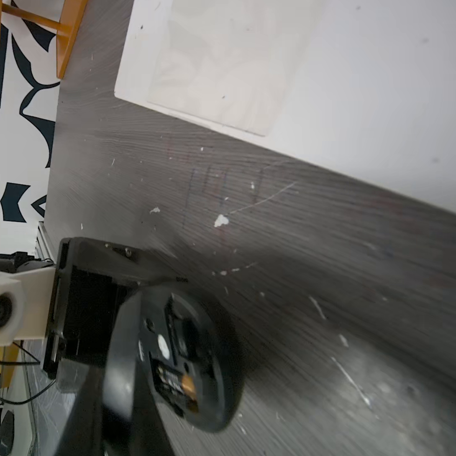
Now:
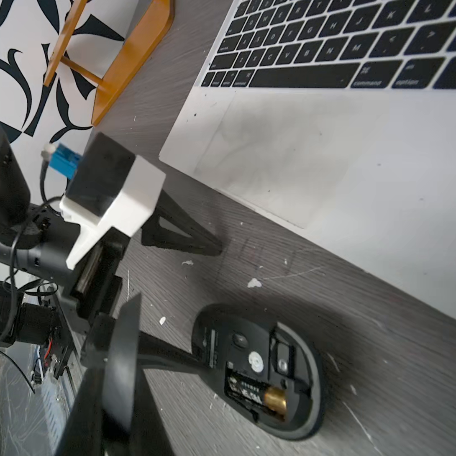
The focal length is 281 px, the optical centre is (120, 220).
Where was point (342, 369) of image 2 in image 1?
[328, 315]
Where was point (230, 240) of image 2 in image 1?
[192, 173]
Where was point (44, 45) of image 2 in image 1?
out of view
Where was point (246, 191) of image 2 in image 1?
[200, 106]
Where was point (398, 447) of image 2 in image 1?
[406, 413]
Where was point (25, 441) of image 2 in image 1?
[49, 410]
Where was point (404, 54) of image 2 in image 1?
out of view
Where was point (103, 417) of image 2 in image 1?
on the gripper
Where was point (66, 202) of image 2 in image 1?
moved
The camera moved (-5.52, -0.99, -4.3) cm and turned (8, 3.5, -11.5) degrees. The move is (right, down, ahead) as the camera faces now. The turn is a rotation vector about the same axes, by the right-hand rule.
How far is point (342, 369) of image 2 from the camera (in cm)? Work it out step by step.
In image 1: (328, 315)
Lens distortion: small, but non-square pixels can throw off triangulation
Estimated depth: about 15.3 cm
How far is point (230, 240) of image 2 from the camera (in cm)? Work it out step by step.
In image 1: (192, 173)
Lens distortion: small
Corrected for the turn = (192, 173) rotated by (-8, -3.5, 11.5) degrees = (177, 226)
Parallax in x = 177 - 230 = -53 px
Pixels from centre = 177 - 120 = 57 px
Depth = (focal length * move right - pixels from centre * move ahead) / parallax = (281 * (-5.52) - 57 * (-4.3)) / (-53) = (-1551.12 - (-245.1)) / (-53) = -1306.02 / (-53) = 24.6 cm
